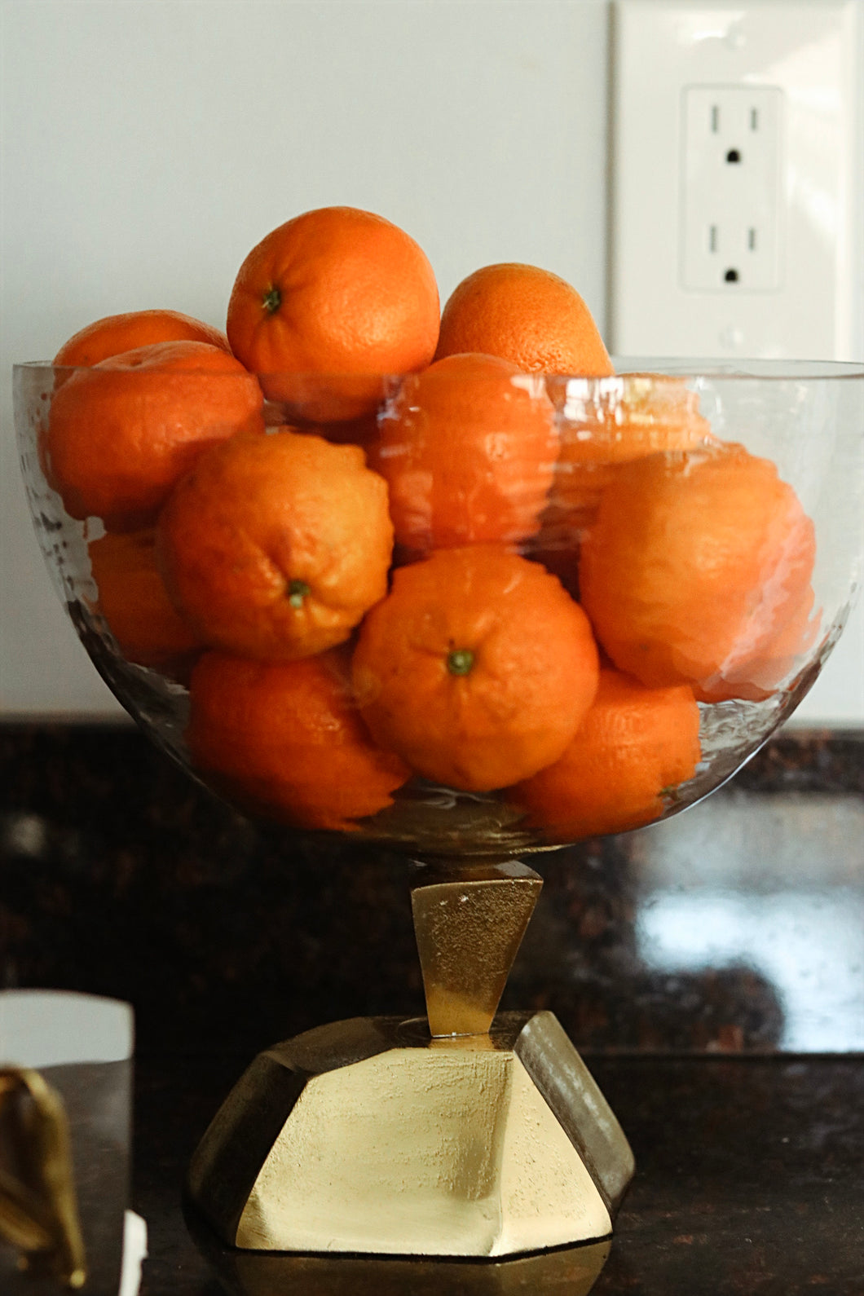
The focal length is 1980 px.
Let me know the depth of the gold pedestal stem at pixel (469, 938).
It's about 61.8 cm away.
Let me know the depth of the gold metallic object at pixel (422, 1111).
It's about 59.0 cm away.
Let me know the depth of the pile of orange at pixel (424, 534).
It's about 53.9 cm away.
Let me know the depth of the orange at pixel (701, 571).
It's about 54.5 cm away.
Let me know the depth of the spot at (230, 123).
It's about 76.0 cm away.
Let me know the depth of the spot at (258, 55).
It's about 75.8 cm away.
